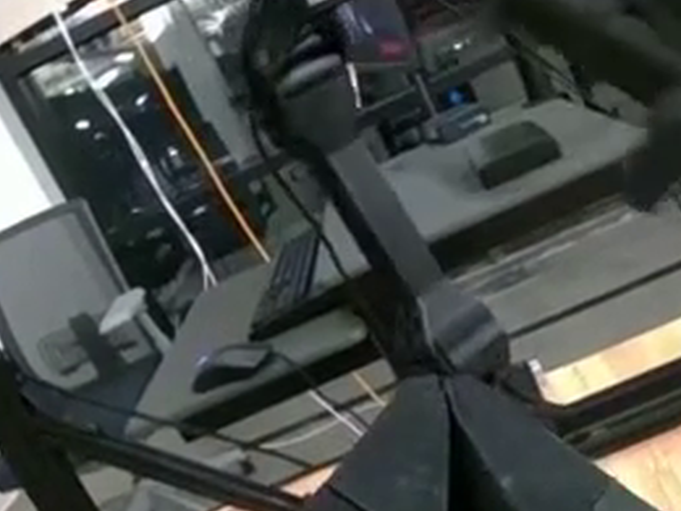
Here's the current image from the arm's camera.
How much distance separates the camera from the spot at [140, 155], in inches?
145.9in

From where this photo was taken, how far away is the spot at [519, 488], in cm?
7.3cm

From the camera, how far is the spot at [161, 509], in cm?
275.4cm

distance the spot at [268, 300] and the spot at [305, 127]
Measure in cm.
66.9cm

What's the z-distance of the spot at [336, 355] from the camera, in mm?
1100mm

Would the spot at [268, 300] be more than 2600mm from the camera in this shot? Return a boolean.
False

